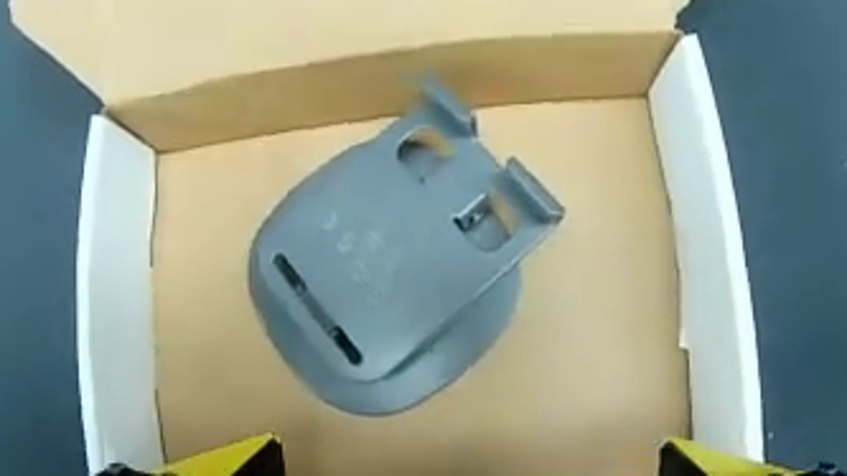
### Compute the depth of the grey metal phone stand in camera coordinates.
0.152 m

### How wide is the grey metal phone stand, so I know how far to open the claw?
0.090 m

